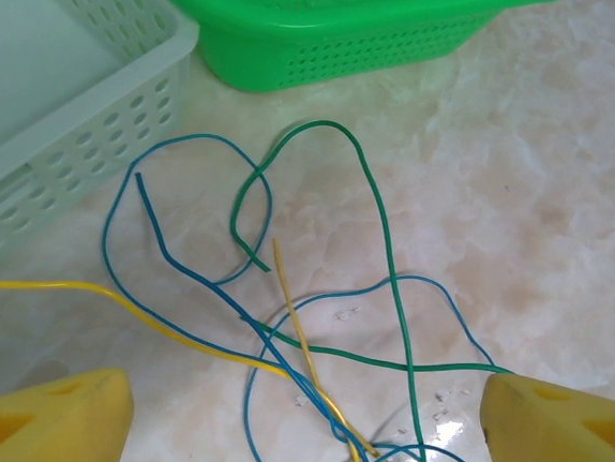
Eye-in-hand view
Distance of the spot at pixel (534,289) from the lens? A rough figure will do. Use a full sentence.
The camera's distance to the spot at pixel (534,289) comes out to 0.27 m.
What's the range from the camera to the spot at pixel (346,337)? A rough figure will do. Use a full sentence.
The camera depth at the spot at pixel (346,337) is 0.24 m.
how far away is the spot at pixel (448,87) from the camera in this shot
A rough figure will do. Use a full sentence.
The spot at pixel (448,87) has a depth from the camera of 0.32 m.
